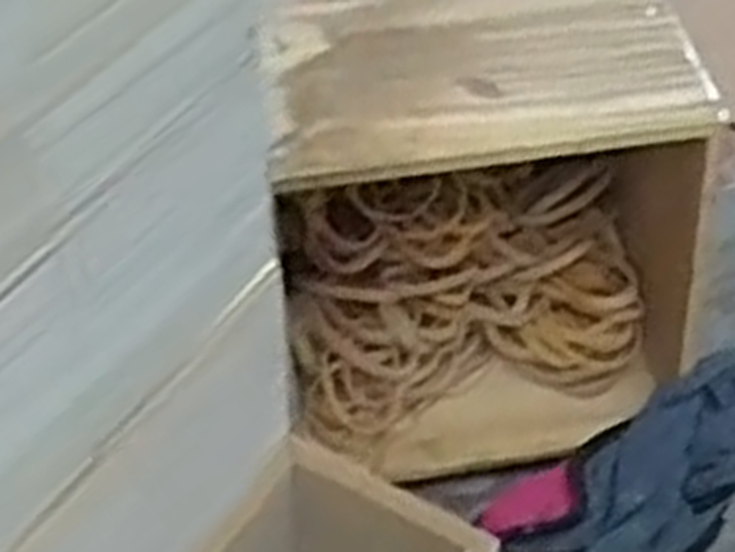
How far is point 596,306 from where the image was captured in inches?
28.28

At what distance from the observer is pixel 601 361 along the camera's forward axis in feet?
2.343

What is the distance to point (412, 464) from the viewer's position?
2.353 ft

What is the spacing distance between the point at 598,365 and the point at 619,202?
0.293 ft

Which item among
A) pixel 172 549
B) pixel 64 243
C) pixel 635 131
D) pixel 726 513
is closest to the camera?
pixel 64 243

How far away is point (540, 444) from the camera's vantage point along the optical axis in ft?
2.377

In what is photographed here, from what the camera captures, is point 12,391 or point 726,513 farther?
point 726,513

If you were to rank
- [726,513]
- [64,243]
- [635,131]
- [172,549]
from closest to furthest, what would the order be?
1. [64,243]
2. [172,549]
3. [635,131]
4. [726,513]

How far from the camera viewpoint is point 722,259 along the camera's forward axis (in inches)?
31.39

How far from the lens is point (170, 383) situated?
439 millimetres

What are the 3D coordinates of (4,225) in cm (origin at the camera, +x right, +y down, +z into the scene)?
(-8.2, -1.1, 33.4)

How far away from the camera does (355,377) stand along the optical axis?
696 mm

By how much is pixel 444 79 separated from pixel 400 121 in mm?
31

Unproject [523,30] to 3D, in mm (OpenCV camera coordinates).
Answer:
(69, -108, 635)

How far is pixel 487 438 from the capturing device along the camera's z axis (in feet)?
2.375

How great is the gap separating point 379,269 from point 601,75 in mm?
161

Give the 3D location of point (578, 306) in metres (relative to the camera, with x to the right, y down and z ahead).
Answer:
(0.107, 0.015, 0.721)

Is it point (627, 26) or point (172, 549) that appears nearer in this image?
point (172, 549)

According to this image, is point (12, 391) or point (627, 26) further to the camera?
point (627, 26)

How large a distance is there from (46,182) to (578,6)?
0.364 m

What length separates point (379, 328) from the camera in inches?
27.57

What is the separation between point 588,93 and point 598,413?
203 mm

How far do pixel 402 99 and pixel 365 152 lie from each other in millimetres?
35
